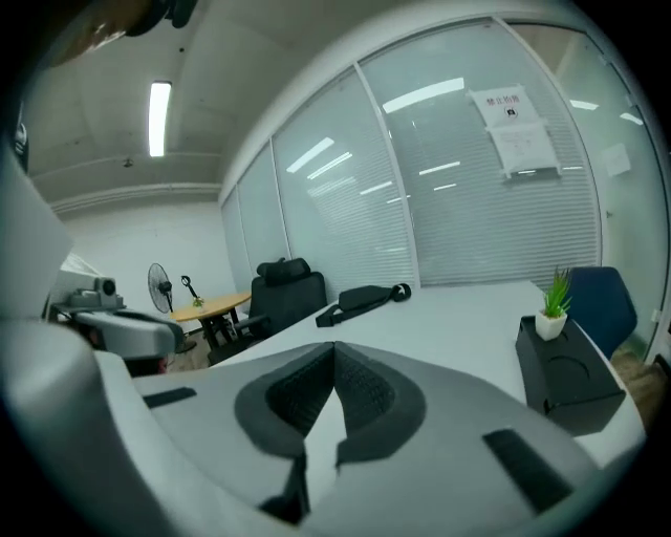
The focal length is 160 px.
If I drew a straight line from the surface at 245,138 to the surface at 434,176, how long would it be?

Roughly 7.7 ft.

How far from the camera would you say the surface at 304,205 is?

Roughly 4.0 ft.

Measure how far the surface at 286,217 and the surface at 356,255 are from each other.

Roughly 2.6 ft.

